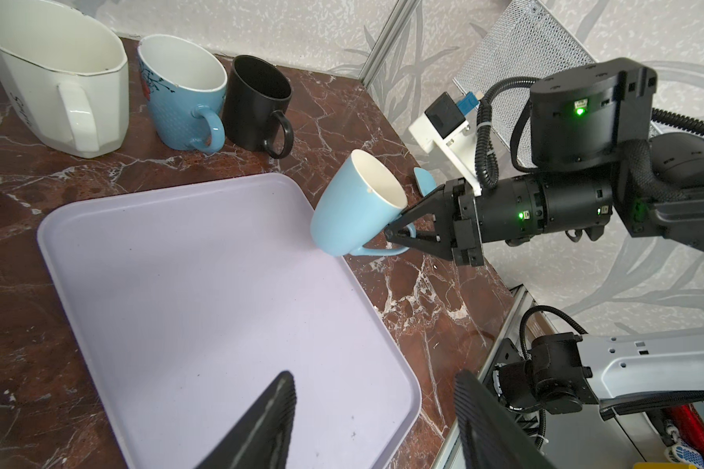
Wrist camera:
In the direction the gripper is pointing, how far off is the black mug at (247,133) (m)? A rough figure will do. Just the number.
0.35
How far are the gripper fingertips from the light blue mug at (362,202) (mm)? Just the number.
192
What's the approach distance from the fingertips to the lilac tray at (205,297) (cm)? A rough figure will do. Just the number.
17
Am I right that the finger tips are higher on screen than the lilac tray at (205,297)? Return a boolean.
false
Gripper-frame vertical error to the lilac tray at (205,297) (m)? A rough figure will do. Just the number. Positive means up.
-0.10
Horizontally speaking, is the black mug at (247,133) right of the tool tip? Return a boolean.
false
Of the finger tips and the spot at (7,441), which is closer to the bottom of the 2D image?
the spot at (7,441)
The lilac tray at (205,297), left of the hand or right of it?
left
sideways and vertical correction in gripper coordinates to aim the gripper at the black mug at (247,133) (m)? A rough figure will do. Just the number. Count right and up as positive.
-0.18, 0.04
